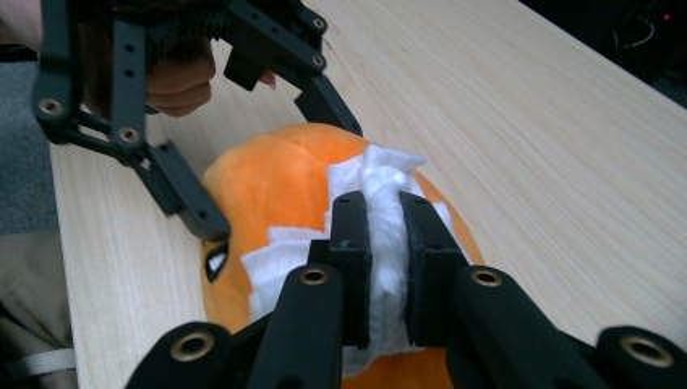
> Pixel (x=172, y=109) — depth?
Pixel (x=172, y=109) sits about 19.3cm away.
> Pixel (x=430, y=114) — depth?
Pixel (x=430, y=114) sits about 33.5cm away.
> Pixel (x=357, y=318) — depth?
Pixel (x=357, y=318) sits about 7.5cm away.
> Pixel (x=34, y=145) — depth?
Pixel (x=34, y=145) sits about 110.7cm away.
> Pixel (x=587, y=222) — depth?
Pixel (x=587, y=222) sits about 27.7cm away.
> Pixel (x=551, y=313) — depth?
Pixel (x=551, y=313) sits about 22.5cm away.
